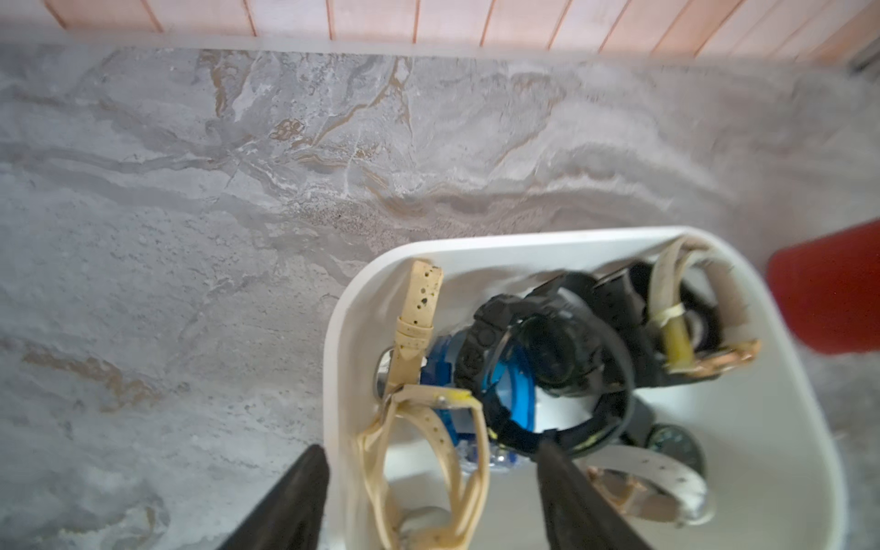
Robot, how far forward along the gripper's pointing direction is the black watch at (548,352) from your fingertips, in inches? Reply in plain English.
The axial distance from the jaws to the black watch at (548,352) is 2.8 inches.
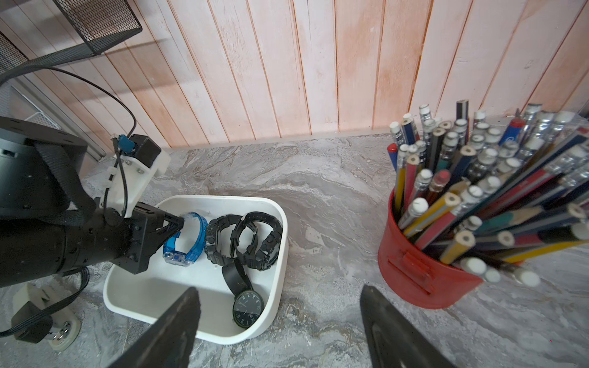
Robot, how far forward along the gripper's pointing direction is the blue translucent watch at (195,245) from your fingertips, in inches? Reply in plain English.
The axial distance from the jaws to the blue translucent watch at (195,245) is 7.0 inches.
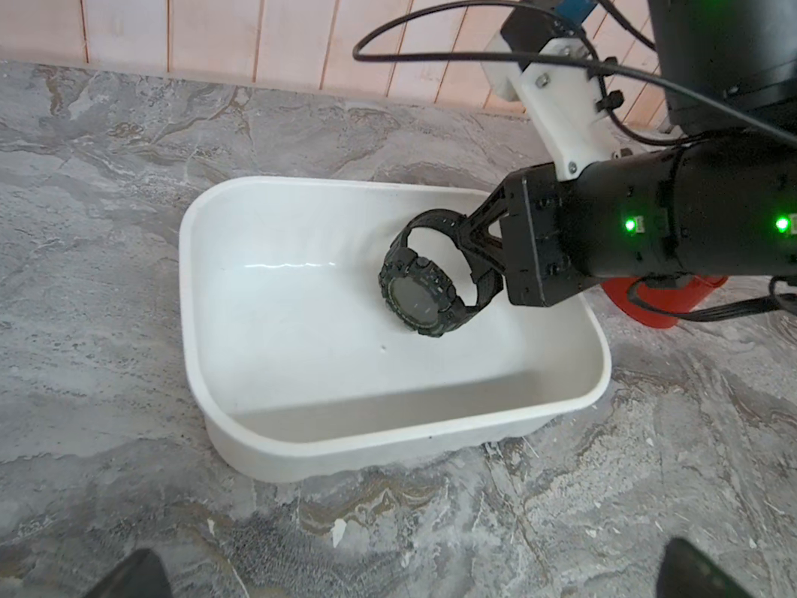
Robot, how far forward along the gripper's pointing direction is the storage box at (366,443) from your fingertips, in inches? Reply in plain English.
The axial distance from the jaws to the storage box at (366,443) is 4.1 inches.
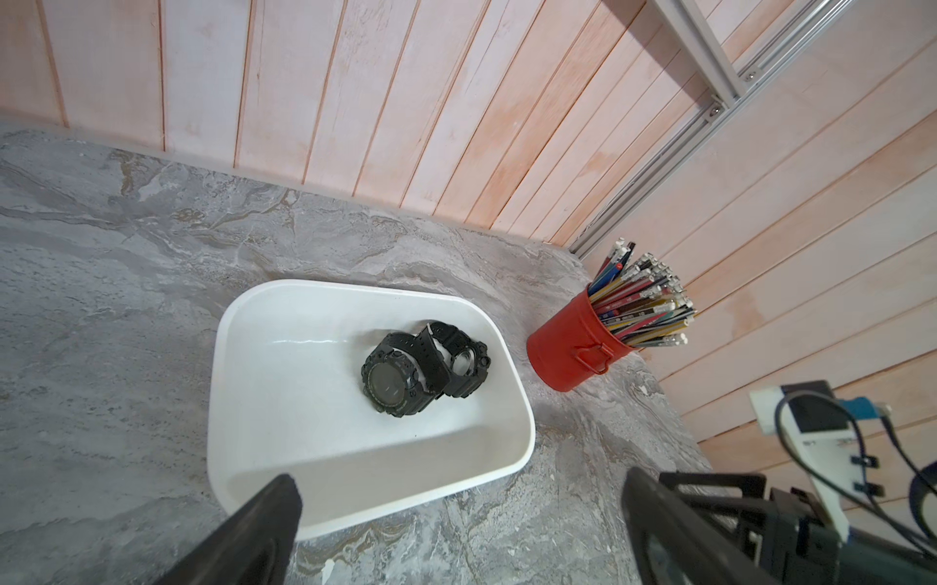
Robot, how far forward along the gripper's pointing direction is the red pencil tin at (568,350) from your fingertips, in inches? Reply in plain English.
The axial distance from the jaws to the red pencil tin at (568,350) is 10.6 inches.
